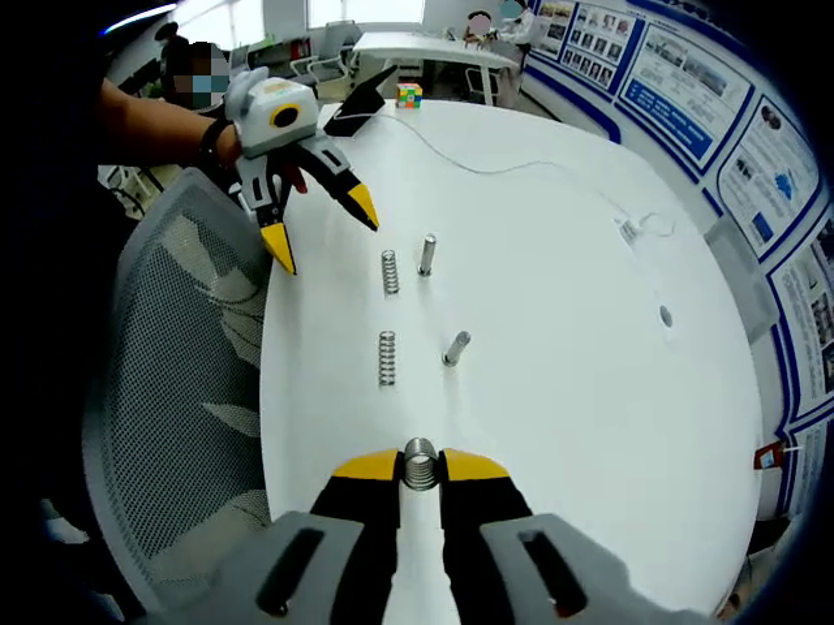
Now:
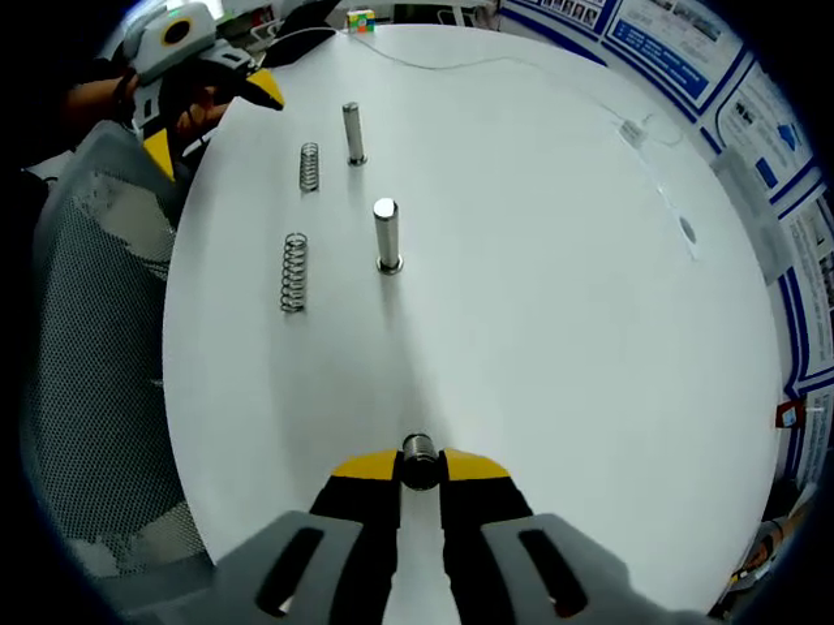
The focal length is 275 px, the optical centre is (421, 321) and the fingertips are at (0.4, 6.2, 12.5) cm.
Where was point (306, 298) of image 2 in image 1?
[395, 378]
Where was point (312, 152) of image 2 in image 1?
[390, 258]
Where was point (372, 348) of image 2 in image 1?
[439, 419]
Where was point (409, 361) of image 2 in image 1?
[464, 430]
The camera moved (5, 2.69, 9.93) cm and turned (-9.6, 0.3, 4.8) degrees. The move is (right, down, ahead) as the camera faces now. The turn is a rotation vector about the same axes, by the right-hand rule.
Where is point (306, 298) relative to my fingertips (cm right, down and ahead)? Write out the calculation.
Same point in image 1: (395, 378)
Lens distortion: too large to triangulate
Depth ≈ 16.3 cm
Right of the camera ≈ -7.3 cm
Down from the camera ≈ -1.4 cm
Offset = (right, down, depth) − fingertips = (-7.3, -1.4, 16.3) − (0.4, 6.2, 12.5) = (-7.7, -7.6, 3.8) cm
Between the fingers? no
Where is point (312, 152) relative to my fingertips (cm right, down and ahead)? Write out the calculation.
Same point in image 1: (390, 258)
Lens distortion: too large to triangulate
Depth ≈ 19.1 cm
Right of the camera ≈ -9.5 cm
Down from the camera ≈ -14.5 cm
Offset = (right, down, depth) − fingertips = (-9.5, -14.5, 19.1) − (0.4, 6.2, 12.5) = (-9.9, -20.7, 6.6) cm
Between the fingers? no
